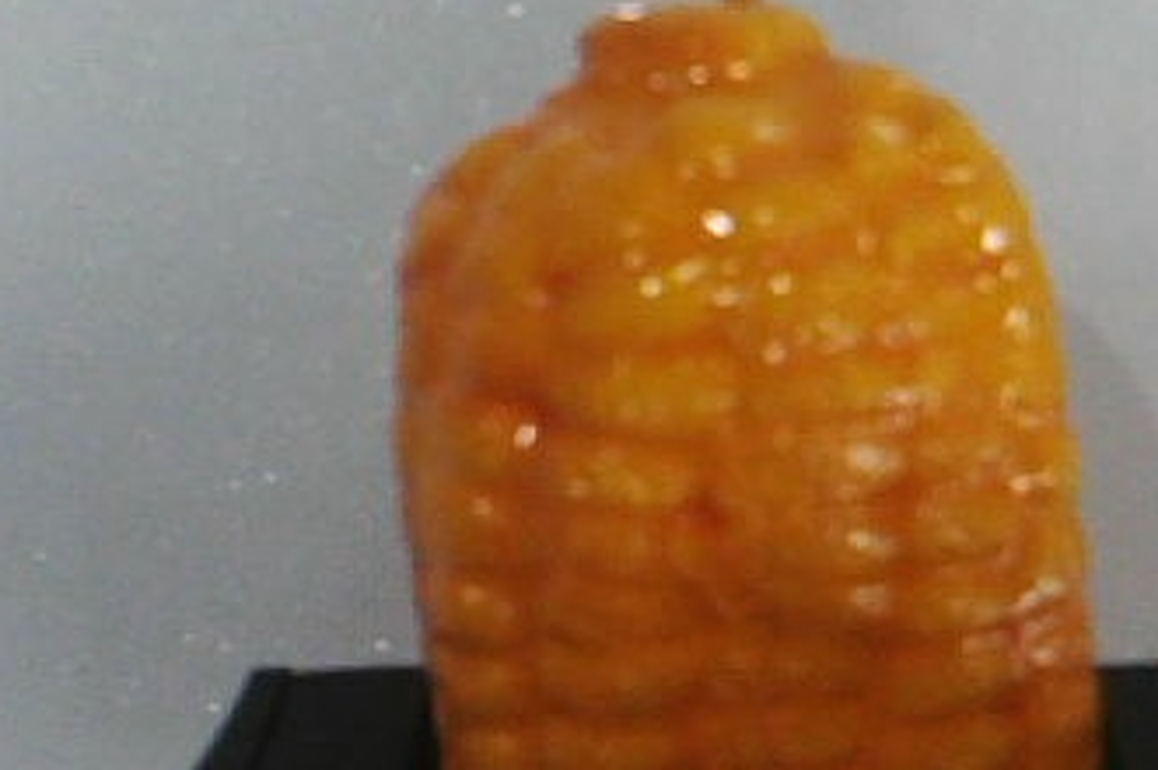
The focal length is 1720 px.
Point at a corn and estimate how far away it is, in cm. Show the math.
Location: (732, 439)
Edge pixels: (433, 640), (1081, 587)
Span in pixels = sqrt((1081 - 433)**2 + (640 - 587)**2) = 650 px
Actual span ~ 3.6 cm
Depth = focal length * actual span / span in pixels = 1720 * 3.6 / 650 = 9.5 cm
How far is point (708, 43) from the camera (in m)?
0.093
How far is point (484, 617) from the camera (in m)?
0.092
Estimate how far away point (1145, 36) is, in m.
0.134
